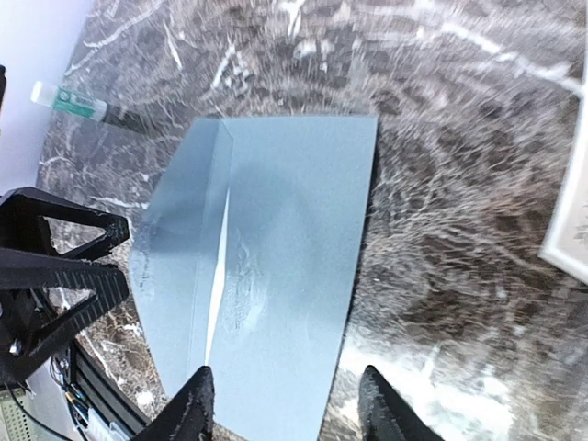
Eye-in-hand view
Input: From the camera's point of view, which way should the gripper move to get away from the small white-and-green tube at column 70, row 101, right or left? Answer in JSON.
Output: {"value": "right"}
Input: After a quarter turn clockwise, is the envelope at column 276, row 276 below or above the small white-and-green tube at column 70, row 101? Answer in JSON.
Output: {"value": "below"}
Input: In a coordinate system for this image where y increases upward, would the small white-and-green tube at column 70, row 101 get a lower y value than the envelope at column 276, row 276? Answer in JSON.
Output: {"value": "no"}
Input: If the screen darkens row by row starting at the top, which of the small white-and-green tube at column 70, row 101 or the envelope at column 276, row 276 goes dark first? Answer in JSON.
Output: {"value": "the small white-and-green tube"}
